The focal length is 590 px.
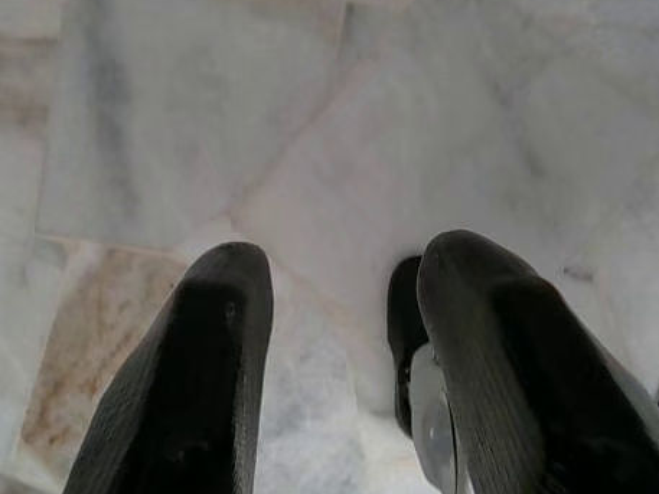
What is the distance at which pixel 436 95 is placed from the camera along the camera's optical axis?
2.192 feet

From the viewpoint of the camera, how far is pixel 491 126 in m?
0.67

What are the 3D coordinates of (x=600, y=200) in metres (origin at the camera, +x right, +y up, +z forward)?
(0.299, 0.051, 0.658)

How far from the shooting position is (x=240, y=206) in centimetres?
69.2

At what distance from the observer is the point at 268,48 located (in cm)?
68.2

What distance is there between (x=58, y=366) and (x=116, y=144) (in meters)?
0.28

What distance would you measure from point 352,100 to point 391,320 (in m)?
0.26

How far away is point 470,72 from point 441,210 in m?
0.16

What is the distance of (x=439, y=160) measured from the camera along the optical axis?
67.0 cm

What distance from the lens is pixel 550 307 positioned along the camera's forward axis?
0.07m

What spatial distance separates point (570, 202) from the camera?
0.66 meters

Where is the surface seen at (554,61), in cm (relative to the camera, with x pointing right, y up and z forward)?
(25.2, 20.9, 65.8)

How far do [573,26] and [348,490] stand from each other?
586 millimetres

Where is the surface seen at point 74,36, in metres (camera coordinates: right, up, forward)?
(-0.319, 0.263, 0.707)

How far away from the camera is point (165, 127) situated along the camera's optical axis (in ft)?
2.29

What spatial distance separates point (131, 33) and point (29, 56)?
0.14m

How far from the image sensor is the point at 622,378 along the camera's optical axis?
0.220 feet

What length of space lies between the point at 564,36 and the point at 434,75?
149 millimetres
